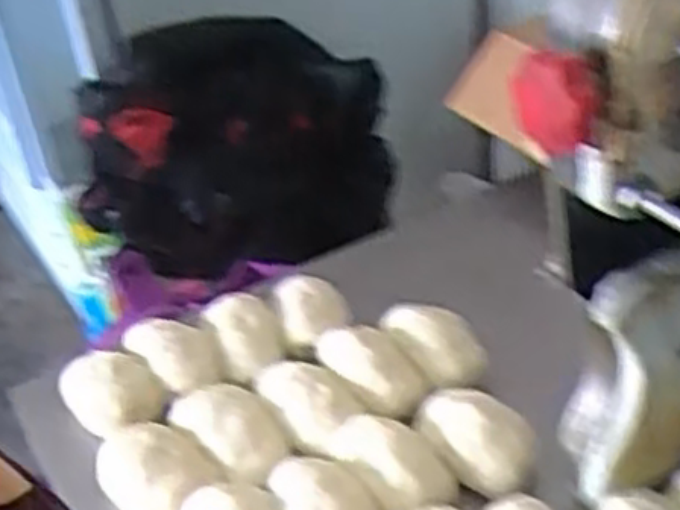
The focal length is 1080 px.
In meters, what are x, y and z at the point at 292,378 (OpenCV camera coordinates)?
(-0.033, 0.086, 0.743)

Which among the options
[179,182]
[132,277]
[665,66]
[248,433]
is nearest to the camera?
[665,66]

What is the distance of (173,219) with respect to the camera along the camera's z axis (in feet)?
3.600

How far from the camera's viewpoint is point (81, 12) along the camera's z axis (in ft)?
3.834

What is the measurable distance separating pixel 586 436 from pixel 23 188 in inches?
67.81

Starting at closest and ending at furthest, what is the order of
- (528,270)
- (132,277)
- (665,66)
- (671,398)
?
(665,66)
(671,398)
(528,270)
(132,277)

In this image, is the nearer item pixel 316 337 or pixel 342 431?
pixel 342 431

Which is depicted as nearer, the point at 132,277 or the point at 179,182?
the point at 132,277

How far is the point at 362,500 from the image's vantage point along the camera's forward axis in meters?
0.662

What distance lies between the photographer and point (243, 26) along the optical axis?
1.237 metres

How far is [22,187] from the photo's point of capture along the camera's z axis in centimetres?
213.6

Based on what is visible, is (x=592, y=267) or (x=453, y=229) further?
(x=453, y=229)

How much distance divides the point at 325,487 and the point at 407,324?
0.491 ft

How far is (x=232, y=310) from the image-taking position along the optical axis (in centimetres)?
79.7

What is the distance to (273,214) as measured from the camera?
1083mm

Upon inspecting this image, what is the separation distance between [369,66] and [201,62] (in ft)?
0.642

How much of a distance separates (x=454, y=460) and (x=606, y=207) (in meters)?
0.234

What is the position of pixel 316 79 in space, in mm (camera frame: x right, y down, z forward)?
(-27, -198, 1230)

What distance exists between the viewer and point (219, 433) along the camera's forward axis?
2.338 ft

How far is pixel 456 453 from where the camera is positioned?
26.93 inches

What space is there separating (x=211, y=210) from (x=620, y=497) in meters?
0.572

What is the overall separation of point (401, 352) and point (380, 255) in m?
0.192

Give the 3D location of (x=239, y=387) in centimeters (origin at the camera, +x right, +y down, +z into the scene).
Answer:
(-7.1, 9.4, 75.5)
